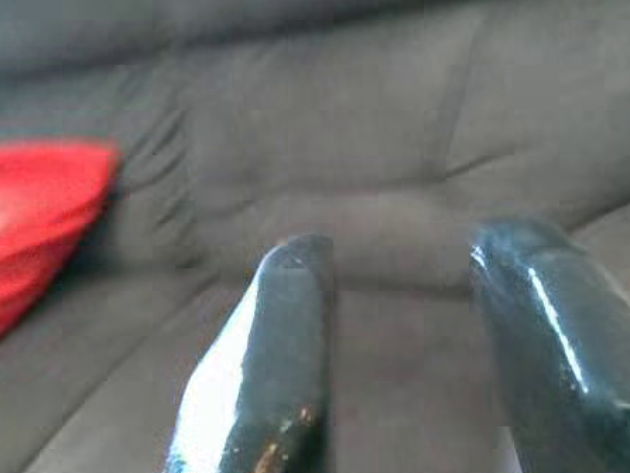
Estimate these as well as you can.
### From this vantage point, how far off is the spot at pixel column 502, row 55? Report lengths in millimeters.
561 millimeters or so.

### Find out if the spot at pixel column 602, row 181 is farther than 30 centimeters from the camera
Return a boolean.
True

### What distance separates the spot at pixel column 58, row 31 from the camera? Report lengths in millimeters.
Maybe 852 millimeters.

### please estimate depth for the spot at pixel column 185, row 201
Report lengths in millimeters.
831 millimeters, roughly.

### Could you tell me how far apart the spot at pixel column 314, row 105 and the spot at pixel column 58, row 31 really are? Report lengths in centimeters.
It's about 44.1 centimeters.

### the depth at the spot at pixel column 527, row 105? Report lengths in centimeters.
About 55.2 centimeters from the camera.

